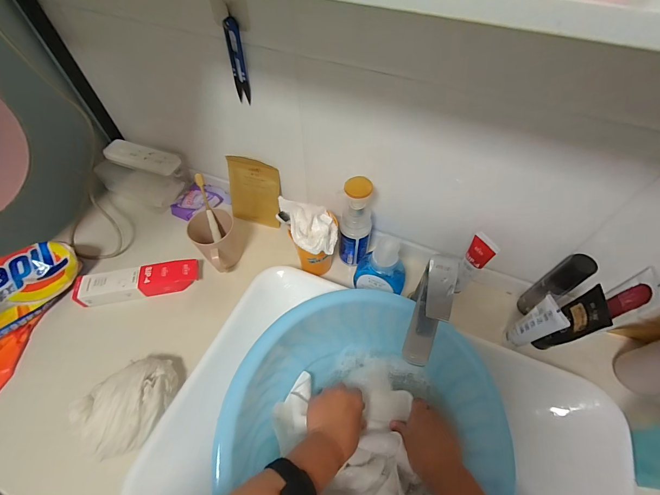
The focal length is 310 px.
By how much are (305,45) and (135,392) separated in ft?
1.791

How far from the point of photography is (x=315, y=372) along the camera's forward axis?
524 mm

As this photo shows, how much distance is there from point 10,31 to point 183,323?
22.44 inches

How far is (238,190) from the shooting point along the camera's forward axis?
25.74 inches

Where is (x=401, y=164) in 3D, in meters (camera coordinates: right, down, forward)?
(0.135, -0.156, 0.582)

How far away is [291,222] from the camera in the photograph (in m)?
0.508

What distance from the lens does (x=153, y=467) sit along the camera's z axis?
409mm

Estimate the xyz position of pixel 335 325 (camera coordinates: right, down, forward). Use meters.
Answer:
(0.009, 0.124, 0.492)

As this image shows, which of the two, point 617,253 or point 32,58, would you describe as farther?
point 32,58

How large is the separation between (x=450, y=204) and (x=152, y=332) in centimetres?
65.1

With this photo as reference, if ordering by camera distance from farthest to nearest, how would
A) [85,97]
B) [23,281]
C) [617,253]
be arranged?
[85,97], [23,281], [617,253]

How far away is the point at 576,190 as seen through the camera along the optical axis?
0.441m

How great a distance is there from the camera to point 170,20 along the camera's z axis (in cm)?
45.0

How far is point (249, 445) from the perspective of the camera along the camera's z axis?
40.7 cm

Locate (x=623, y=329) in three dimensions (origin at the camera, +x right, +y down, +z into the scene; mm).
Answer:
(500, 140, 528)

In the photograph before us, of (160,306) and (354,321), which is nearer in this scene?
(354,321)

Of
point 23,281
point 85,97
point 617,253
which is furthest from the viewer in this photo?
point 85,97

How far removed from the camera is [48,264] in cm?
54.9

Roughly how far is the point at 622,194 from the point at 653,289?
141 mm

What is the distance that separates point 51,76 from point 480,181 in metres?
0.800

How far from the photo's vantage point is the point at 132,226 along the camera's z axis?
2.259 ft

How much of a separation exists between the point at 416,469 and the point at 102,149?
2.790 ft

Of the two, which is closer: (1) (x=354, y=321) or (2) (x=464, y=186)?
(1) (x=354, y=321)
